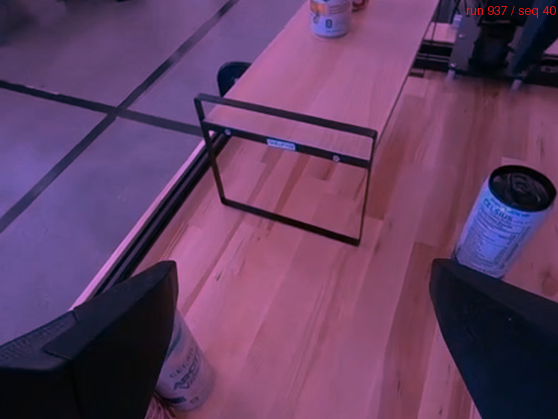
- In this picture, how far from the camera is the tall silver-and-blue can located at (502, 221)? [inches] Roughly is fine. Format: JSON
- {"value_in": 14}
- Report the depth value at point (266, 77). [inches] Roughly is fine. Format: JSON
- {"value_in": 20}
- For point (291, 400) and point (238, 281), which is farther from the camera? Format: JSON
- {"value": "point (238, 281)"}
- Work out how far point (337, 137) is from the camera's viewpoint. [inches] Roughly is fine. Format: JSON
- {"value_in": 16}
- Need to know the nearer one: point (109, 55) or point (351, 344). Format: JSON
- {"value": "point (351, 344)"}
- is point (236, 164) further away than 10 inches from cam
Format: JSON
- {"value": true}
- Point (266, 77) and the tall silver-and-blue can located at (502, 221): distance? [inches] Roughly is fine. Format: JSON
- {"value_in": 12}
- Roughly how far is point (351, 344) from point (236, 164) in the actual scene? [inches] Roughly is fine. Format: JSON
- {"value_in": 13}
